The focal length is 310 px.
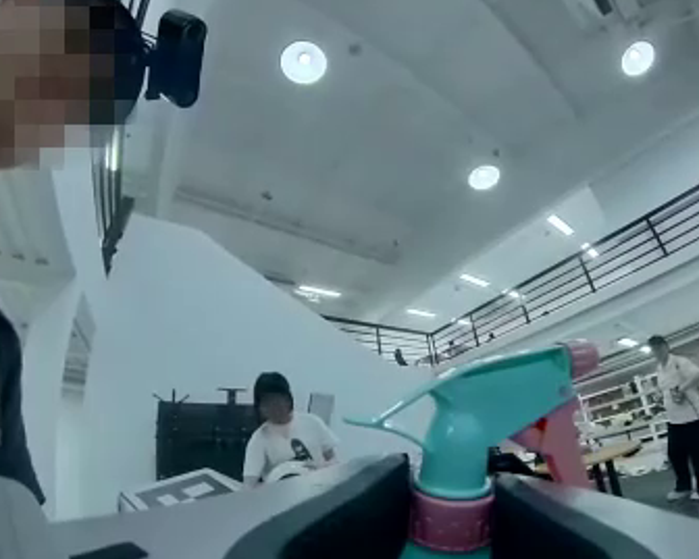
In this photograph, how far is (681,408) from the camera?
1500mm

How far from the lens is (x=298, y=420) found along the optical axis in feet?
5.597

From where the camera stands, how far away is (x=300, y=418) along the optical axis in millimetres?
1726

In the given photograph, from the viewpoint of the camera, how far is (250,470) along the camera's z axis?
149.0 cm

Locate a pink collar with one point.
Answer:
(448, 520)

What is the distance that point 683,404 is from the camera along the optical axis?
149.2 centimetres
